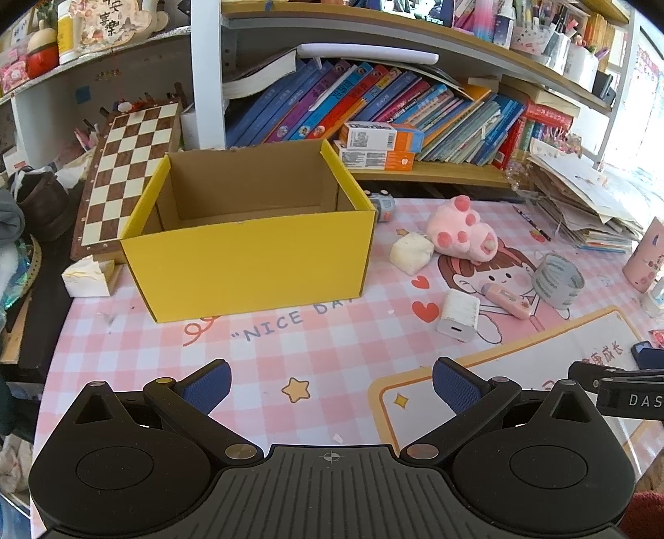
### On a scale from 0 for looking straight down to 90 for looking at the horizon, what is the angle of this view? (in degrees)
About 48 deg

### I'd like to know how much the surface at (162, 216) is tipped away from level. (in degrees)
About 89 deg

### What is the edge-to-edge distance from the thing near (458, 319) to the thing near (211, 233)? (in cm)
About 9.4 cm

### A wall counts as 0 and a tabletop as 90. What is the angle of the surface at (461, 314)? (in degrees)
About 87 deg

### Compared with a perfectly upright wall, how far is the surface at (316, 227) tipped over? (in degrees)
About 1 deg

